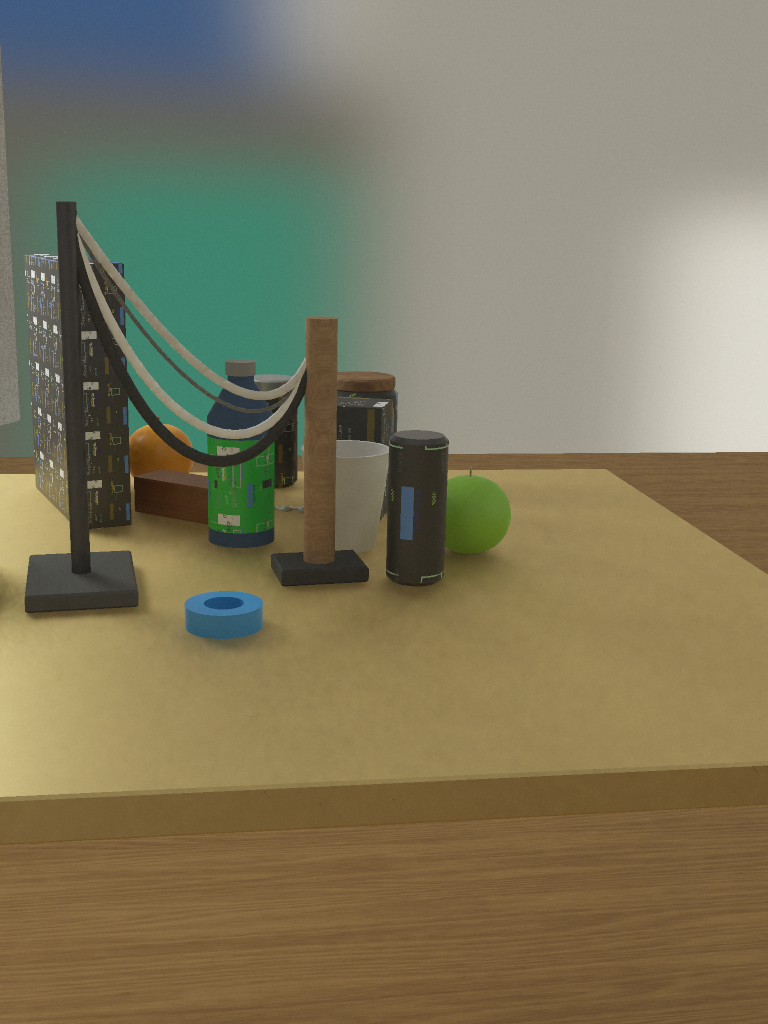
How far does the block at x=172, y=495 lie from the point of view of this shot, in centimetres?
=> roughly 127.3 centimeters
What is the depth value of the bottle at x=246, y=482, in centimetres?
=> roughly 115.8 centimeters
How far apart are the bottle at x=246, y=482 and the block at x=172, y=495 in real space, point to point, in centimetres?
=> roughly 14.8 centimeters
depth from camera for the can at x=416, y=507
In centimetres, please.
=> roughly 104.4 centimeters
